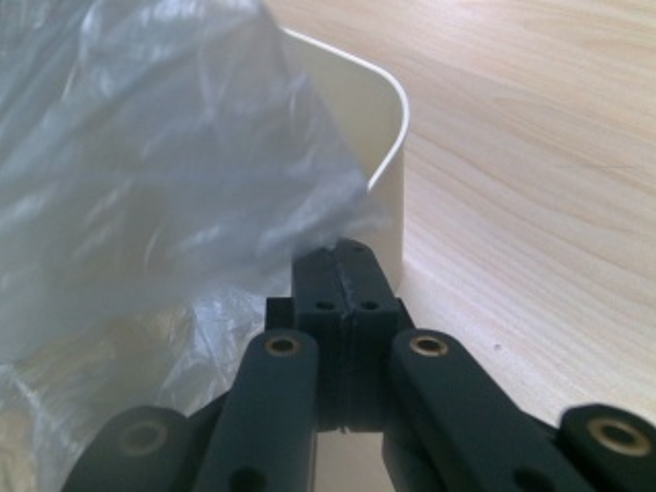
foreground pick, the surface at 277,408 vs the surface at 380,314:
The surface at 277,408
Euclidean the surface at 429,70–the surface at 370,359:
297mm
the surface at 470,269 depth from viewpoint:
271mm
further back: the surface at 429,70 or the surface at 652,218:
The surface at 429,70
estimated depth of the surface at 370,359:
83mm
the surface at 640,201 distance from lens:
268mm
